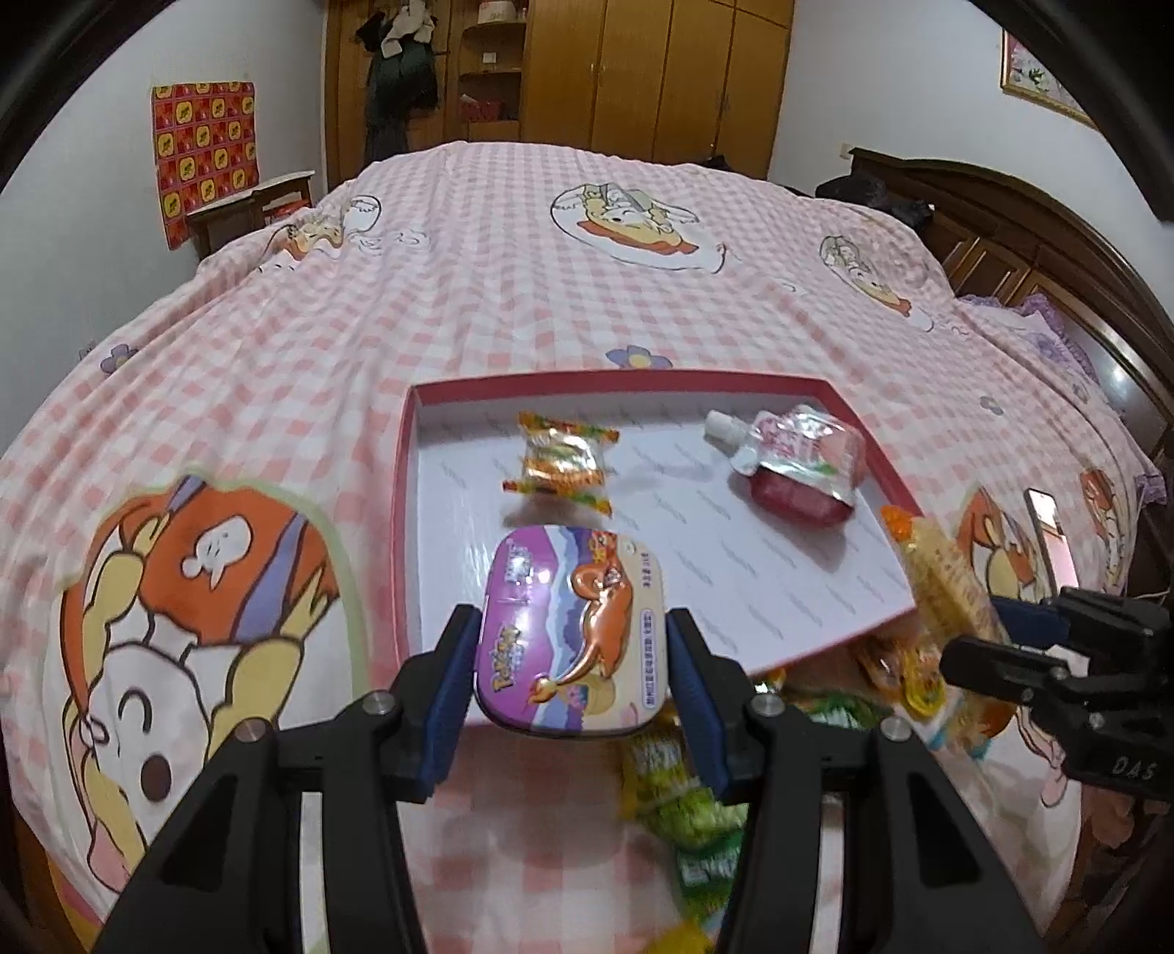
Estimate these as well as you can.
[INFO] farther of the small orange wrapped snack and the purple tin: the small orange wrapped snack
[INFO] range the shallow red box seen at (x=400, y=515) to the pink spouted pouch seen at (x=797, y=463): 0.198 meters
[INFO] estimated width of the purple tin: 0.047 meters
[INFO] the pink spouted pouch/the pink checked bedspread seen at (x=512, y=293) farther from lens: the pink checked bedspread
